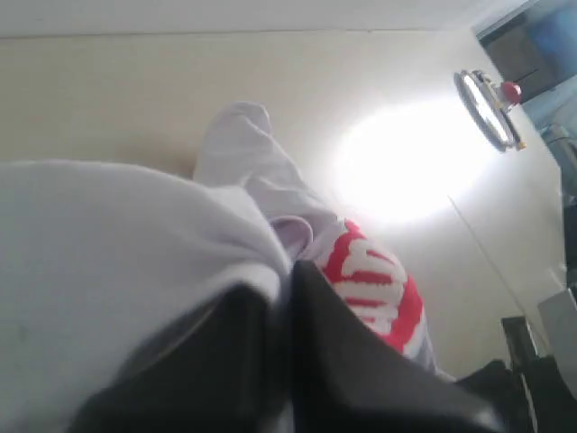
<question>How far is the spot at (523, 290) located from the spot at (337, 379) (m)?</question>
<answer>0.819 m</answer>
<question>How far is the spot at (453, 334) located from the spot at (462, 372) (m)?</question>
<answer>0.043 m</answer>
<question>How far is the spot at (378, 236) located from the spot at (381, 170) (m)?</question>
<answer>0.121 m</answer>
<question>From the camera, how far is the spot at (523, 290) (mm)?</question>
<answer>770 mm</answer>
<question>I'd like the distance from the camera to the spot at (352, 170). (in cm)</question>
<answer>53.5 cm</answer>
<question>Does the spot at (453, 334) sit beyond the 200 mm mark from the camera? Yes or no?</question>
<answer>yes</answer>
